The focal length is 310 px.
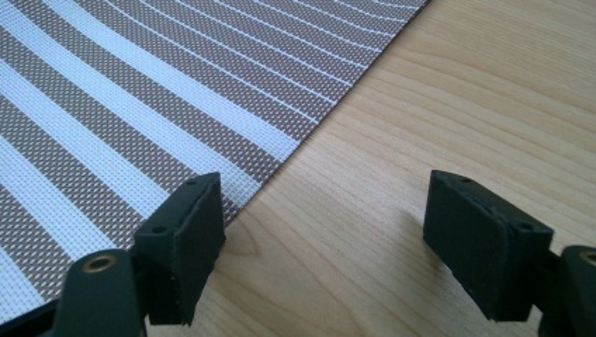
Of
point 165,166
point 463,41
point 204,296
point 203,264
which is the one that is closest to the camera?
point 203,264

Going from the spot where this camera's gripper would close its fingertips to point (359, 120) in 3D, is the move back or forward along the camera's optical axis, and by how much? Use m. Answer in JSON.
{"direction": "forward", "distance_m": 0.022}

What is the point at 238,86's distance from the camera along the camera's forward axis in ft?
0.472

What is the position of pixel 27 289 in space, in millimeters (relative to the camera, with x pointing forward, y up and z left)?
(99, -40, 88)

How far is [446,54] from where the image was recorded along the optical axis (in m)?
0.156

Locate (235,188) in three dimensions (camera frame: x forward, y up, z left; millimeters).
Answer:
(117, -8, 24)

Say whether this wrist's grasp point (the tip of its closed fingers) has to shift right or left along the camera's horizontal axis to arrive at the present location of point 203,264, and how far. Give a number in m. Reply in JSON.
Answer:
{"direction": "left", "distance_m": 0.032}

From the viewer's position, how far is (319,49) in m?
0.156

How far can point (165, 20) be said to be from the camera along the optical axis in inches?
6.68

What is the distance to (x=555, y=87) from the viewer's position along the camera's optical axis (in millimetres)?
144

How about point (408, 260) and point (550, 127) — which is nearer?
point (408, 260)

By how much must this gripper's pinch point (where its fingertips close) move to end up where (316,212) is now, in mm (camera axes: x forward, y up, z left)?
(0, -10, 2)

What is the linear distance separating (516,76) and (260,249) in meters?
0.146

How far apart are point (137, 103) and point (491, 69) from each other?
0.171 metres

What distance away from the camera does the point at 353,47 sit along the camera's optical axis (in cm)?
15.7

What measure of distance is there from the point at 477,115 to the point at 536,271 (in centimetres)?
9.1

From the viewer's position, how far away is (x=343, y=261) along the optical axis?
10.4 cm

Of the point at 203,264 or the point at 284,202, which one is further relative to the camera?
the point at 284,202

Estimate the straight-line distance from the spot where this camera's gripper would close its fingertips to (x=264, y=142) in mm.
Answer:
32

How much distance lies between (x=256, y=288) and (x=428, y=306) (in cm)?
5.5

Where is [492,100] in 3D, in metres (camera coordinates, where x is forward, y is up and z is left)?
(0.140, 0.031, -0.090)

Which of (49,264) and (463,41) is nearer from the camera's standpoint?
(49,264)

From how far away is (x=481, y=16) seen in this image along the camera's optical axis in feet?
0.562

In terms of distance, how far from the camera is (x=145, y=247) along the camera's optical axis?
0.060 metres

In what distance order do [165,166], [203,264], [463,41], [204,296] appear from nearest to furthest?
[203,264] < [204,296] < [165,166] < [463,41]

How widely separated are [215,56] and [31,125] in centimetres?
8.7

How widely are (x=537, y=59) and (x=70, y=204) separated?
221 mm
